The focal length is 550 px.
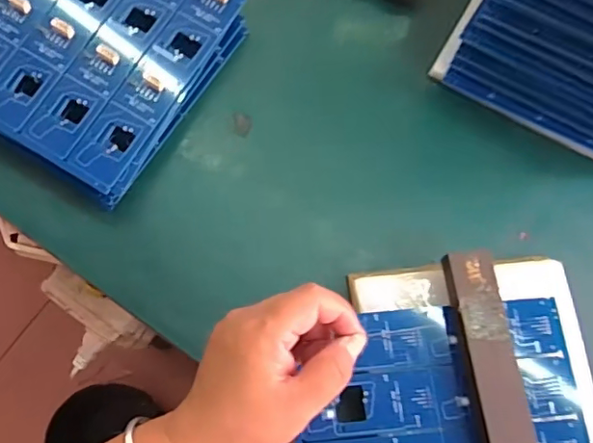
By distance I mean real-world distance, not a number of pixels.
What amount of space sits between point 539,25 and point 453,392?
0.259 meters

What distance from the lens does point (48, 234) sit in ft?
1.330

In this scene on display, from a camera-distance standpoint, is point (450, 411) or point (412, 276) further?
point (412, 276)

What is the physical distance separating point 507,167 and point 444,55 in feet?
0.342

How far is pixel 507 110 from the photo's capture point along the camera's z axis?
1.544 feet

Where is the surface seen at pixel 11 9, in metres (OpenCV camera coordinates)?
(-0.221, -0.163, 0.425)

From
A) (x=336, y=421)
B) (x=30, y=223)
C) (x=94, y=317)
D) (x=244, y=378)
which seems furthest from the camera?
(x=94, y=317)

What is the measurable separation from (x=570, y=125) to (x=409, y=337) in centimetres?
21.4

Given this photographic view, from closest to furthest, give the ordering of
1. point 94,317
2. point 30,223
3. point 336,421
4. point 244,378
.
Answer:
1. point 244,378
2. point 336,421
3. point 30,223
4. point 94,317

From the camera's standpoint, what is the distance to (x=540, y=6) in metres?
0.404

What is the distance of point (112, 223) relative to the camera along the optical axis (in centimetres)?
41.0

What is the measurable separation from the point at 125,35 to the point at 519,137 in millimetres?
323

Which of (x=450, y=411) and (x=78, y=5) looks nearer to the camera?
(x=450, y=411)

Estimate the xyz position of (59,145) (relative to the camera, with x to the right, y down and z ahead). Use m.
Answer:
(-0.174, -0.055, 0.397)

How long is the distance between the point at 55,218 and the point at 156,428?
198 millimetres

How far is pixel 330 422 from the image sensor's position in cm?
35.3

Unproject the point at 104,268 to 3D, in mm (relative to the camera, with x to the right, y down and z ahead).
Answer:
(-146, 36, 406)

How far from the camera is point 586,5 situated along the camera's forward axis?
0.391 meters

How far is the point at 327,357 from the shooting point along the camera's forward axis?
289mm

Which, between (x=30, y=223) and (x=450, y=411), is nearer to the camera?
(x=450, y=411)

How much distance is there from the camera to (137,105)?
1.353ft

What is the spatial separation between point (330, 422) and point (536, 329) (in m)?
0.158

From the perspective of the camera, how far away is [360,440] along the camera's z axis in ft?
1.157
